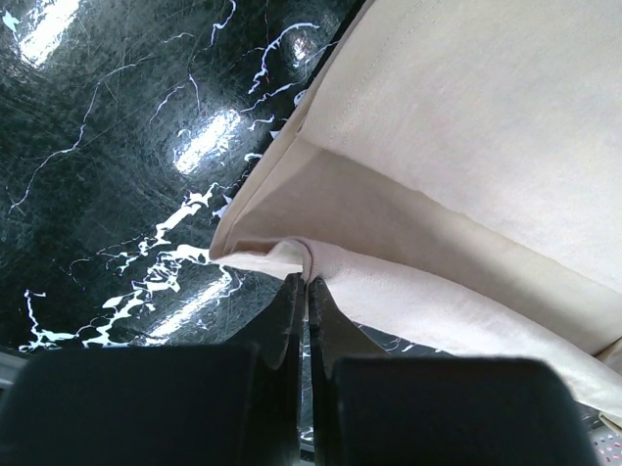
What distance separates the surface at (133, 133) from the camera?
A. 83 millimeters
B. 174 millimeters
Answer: B.
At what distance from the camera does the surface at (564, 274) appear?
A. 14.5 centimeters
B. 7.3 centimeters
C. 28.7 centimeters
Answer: C.
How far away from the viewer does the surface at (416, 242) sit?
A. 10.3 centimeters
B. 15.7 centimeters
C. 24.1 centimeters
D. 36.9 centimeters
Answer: C.
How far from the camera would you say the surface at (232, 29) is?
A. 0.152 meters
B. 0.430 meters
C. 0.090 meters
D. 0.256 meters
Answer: A.
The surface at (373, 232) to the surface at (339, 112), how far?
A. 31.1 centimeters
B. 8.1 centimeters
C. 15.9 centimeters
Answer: B.
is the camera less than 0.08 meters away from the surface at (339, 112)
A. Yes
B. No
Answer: B.
